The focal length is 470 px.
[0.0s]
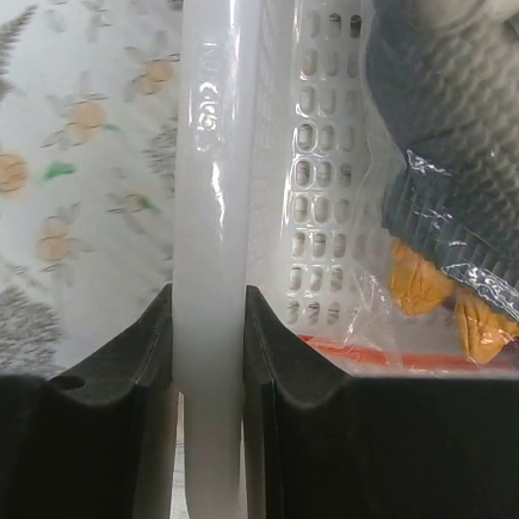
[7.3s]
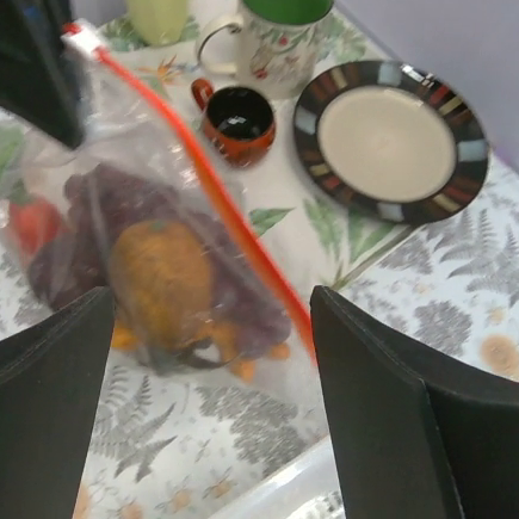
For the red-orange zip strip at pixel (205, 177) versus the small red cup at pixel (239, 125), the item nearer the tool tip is the red-orange zip strip.
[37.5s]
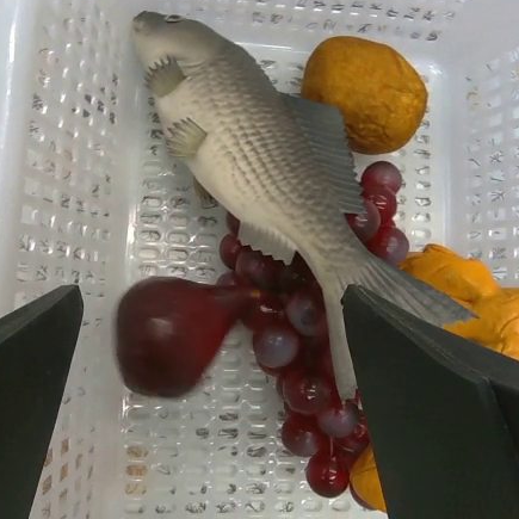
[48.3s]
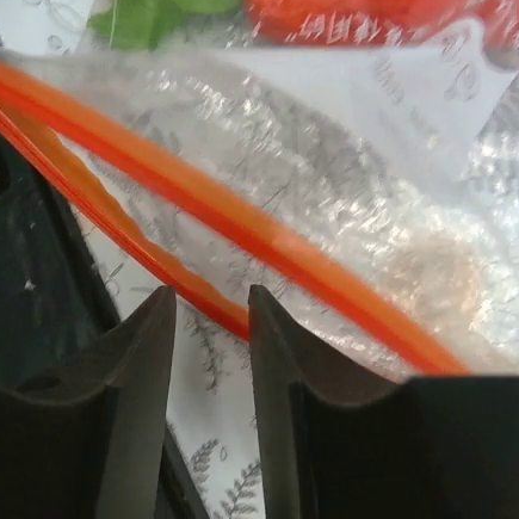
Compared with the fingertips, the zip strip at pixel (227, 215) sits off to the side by 0.5 centimeters right.
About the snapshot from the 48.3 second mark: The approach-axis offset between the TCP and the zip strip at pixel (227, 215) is 3.0 centimeters.
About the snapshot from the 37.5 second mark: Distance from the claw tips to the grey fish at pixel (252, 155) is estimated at 7.8 centimeters.
